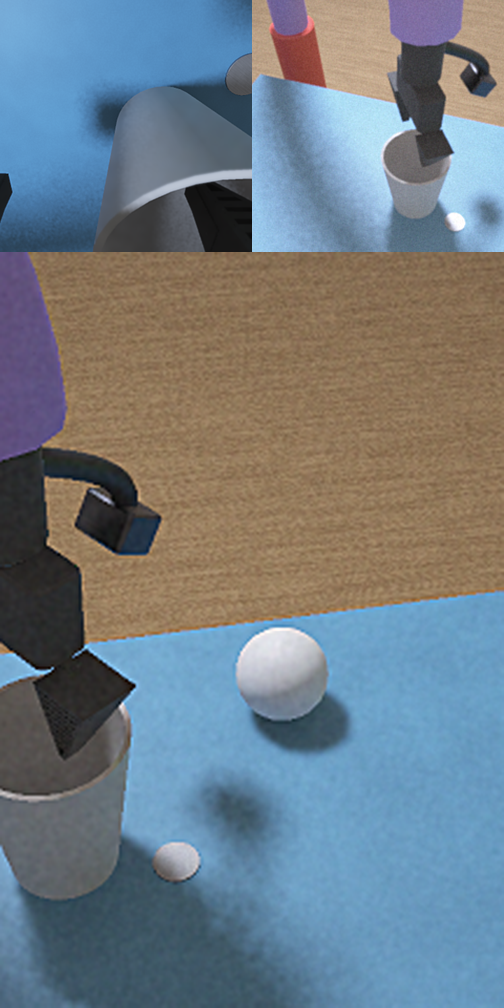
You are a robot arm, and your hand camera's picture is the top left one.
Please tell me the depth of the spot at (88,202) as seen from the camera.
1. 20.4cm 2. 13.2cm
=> 1
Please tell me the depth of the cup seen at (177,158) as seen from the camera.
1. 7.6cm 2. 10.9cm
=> 1
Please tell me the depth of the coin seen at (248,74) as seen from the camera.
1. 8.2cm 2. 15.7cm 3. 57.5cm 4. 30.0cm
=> 2
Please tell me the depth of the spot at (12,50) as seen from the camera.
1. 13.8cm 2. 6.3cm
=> 1
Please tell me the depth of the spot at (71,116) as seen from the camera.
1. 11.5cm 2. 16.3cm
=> 2
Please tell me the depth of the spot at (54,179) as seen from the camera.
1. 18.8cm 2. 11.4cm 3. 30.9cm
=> 1
